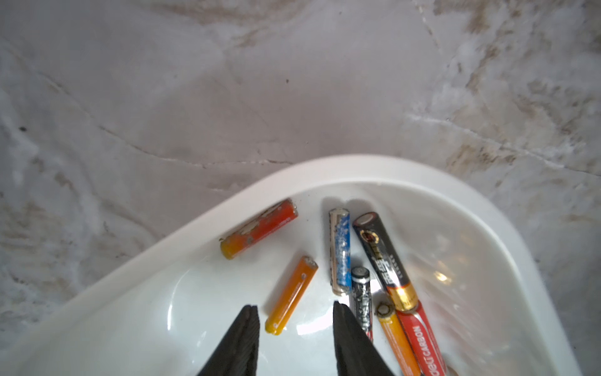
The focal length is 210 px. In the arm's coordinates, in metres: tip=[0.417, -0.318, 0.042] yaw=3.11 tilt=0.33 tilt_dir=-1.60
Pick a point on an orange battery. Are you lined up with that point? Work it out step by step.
Orange battery: pixel (305, 269)
Going straight down, the gripper lands at: (297, 285)
Offset right in the image ≈ 0.005 m
Offset up in the image ≈ 0.009 m
Image right, in the arm's axes = (cos(yaw), sin(yaw)) = (cos(3.11), sin(3.11)) = (-1.000, 0.032)
Image up, in the arm's axes = (-sin(yaw), cos(yaw)) = (-0.032, -1.000)
Move = offset right · image right + offset up · image up = 0.005 · (-1.000, 0.032) + 0.009 · (-0.032, -1.000) = (-0.005, -0.009) m
Goal = tip + move = (0.417, -0.318) + (-0.005, -0.009) = (0.412, -0.327) m
Length of the move = √((-0.005)² + (-0.009)²) = 0.010 m
Lined up (within 0.02 m)? 0.010 < 0.02, so yes
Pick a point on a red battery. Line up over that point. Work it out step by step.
Red battery: pixel (414, 320)
Going straight down, the gripper lands at: (297, 285)
Offset right in the image ≈ 0.062 m
Offset up in the image ≈ -0.014 m
Image right, in the arm's axes = (cos(yaw), sin(yaw)) = (cos(3.11), sin(3.11)) = (-1.000, 0.032)
Image up, in the arm's axes = (-sin(yaw), cos(yaw)) = (-0.032, -1.000)
Move = offset right · image right + offset up · image up = 0.062 · (-1.000, 0.032) + (-0.014) · (-0.032, -1.000) = (-0.062, 0.016) m
Goal = tip + move = (0.417, -0.318) + (-0.062, 0.016) = (0.355, -0.302) m
Length of the move = √((-0.062)² + 0.016²) = 0.064 m
Lined up to begin with (within 0.02 m)? 0.064 ≥ 0.02, so no
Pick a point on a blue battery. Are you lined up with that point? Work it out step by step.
Blue battery: pixel (339, 214)
Going straight down, the gripper lands at: (297, 285)
Offset right in the image ≈ 0.022 m
Offset up in the image ≈ 0.039 m
Image right, in the arm's axes = (cos(yaw), sin(yaw)) = (cos(3.11), sin(3.11)) = (-1.000, 0.032)
Image up, in the arm's axes = (-sin(yaw), cos(yaw)) = (-0.032, -1.000)
Move = offset right · image right + offset up · image up = 0.022 · (-1.000, 0.032) + 0.039 · (-0.032, -1.000) = (-0.023, -0.038) m
Goal = tip + move = (0.417, -0.318) + (-0.023, -0.038) = (0.394, -0.356) m
Length of the move = √((-0.023)² + (-0.038)²) = 0.044 m
Lined up (within 0.02 m)? 0.044 ≥ 0.02, so no
